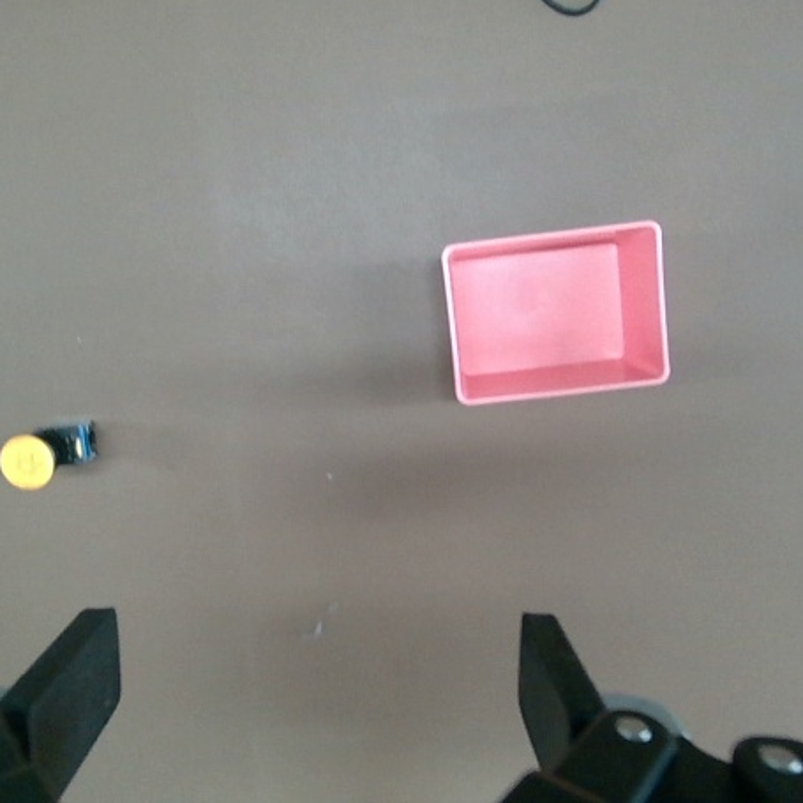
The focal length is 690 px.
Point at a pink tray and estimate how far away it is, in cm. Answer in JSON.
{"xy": [556, 313], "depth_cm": 52.6}
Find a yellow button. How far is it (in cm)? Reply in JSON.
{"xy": [27, 463], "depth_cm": 48.8}
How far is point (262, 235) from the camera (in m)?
0.531
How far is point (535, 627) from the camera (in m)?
0.138
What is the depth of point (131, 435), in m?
0.559
